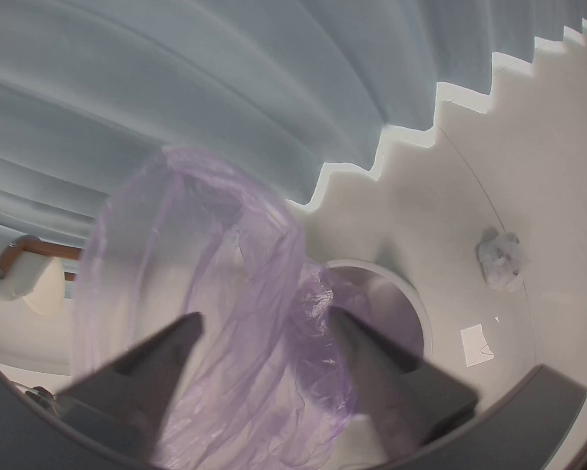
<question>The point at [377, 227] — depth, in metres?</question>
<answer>roughly 0.472 metres</answer>
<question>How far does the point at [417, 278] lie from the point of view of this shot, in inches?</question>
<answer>roughly 15.7 inches</answer>
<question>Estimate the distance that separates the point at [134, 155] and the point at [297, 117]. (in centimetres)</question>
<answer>roughly 35.6 centimetres</answer>
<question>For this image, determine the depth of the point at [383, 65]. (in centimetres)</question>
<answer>roughly 26.0 centimetres</answer>
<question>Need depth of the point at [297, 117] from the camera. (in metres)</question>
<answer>roughly 0.340 metres</answer>
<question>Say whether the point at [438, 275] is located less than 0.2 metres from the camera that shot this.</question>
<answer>no</answer>
